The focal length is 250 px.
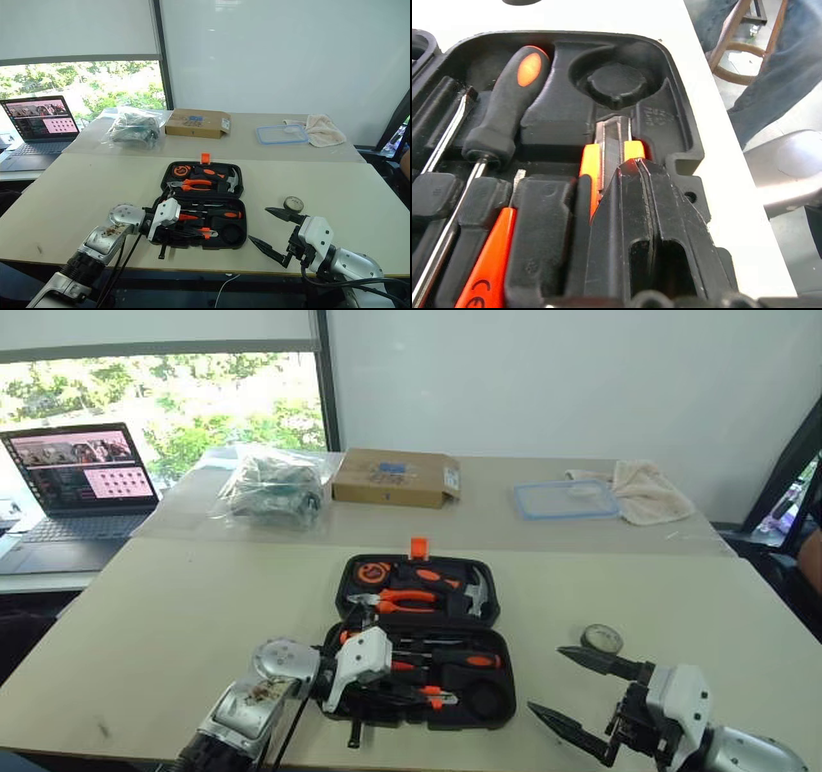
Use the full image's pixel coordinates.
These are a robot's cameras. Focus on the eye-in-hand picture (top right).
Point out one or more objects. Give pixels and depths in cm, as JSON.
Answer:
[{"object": "knife", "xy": [611, 151], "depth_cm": 11.8}]

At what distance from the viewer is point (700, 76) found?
174 millimetres

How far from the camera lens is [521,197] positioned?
0.099 m

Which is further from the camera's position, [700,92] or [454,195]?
[700,92]

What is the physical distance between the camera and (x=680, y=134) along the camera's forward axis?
4.70 inches

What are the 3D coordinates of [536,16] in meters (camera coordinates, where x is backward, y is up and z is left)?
(-0.200, 0.111, 0.066)

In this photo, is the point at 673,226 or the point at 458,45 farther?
the point at 458,45

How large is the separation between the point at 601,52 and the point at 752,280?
5.66 inches

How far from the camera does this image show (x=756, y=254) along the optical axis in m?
0.103

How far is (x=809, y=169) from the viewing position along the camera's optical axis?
0.249 m

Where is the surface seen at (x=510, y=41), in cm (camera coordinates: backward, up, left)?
(-16.4, 7.5, 7.1)

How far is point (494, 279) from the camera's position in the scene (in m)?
0.082

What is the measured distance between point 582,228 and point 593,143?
1.75 inches

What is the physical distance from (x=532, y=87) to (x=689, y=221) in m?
0.115

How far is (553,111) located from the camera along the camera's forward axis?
0.128 m

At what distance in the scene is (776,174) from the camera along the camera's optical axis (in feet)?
0.847

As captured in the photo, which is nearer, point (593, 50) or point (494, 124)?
point (494, 124)
